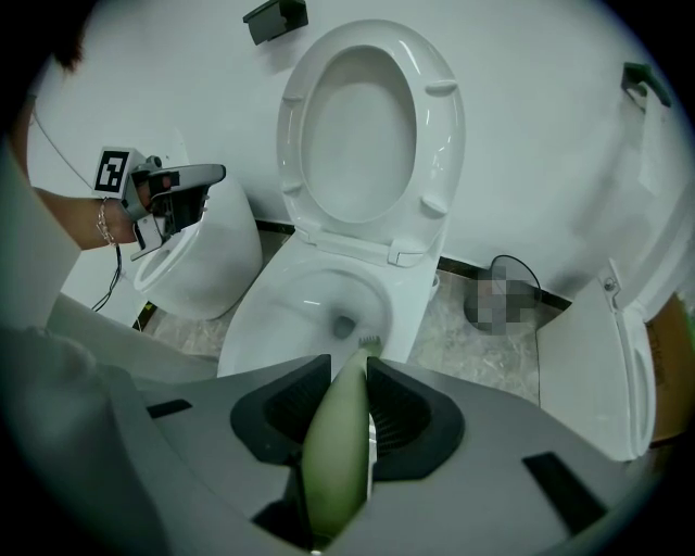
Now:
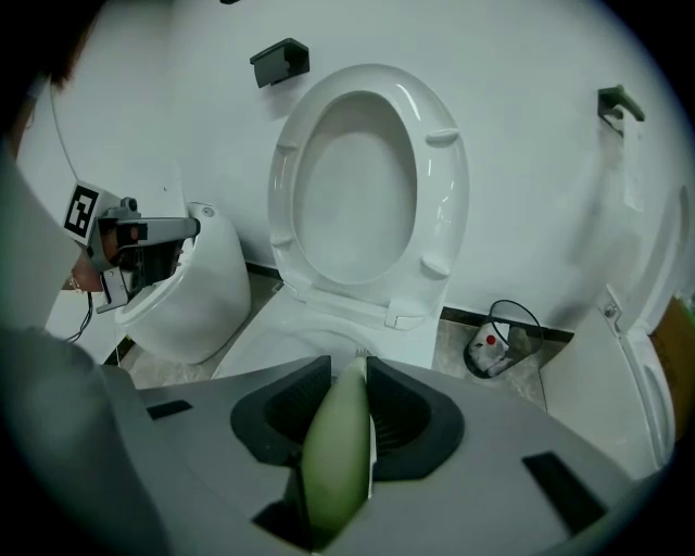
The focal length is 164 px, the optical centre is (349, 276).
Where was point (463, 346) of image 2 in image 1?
[463, 298]
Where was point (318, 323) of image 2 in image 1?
[328, 262]
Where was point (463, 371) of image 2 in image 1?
[462, 322]
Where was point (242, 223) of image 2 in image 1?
[249, 180]
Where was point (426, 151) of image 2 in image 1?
[425, 101]
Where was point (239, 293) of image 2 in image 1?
[251, 249]
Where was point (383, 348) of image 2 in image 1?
[387, 283]
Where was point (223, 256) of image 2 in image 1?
[233, 213]
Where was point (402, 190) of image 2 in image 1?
[404, 136]
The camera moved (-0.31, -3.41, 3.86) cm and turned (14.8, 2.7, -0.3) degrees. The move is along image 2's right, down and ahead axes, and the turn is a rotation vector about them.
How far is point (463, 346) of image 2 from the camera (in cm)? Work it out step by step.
Same point in image 1: (463, 298)
Lens distortion: too large to triangulate
Depth by eye ≈ 63.4 cm
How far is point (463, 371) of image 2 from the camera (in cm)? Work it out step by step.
Same point in image 1: (462, 322)
Lens distortion: too large to triangulate
Depth by eye ≈ 55.1 cm
